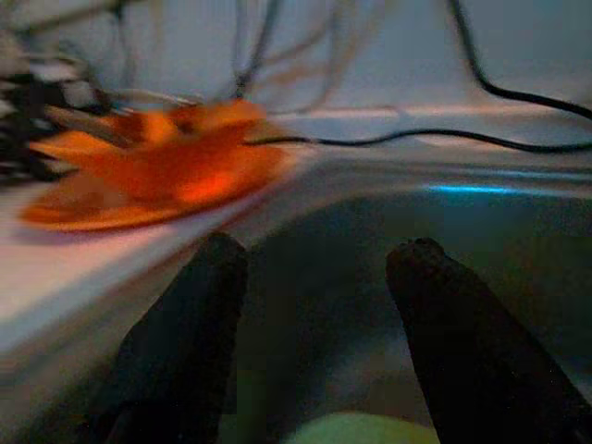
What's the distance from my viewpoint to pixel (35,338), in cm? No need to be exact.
I'd estimate 16 cm.
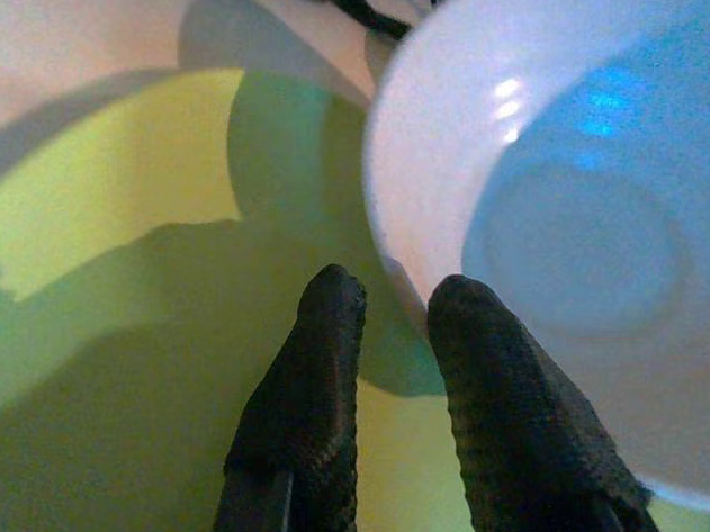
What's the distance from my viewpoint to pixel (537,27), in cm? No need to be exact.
I'd estimate 14 cm.
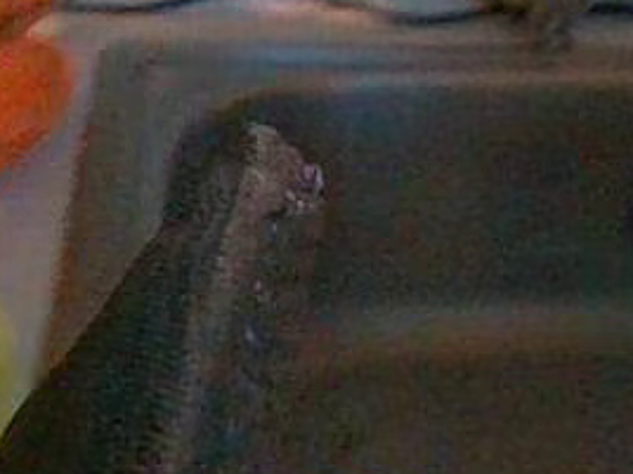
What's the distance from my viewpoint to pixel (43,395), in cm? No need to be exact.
I'd estimate 7 cm.
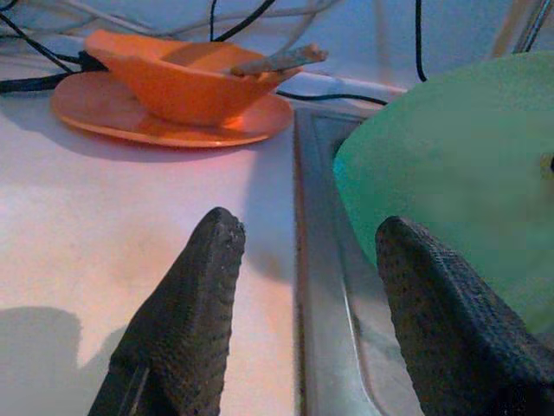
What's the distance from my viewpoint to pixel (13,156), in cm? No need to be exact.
I'd estimate 23 cm.
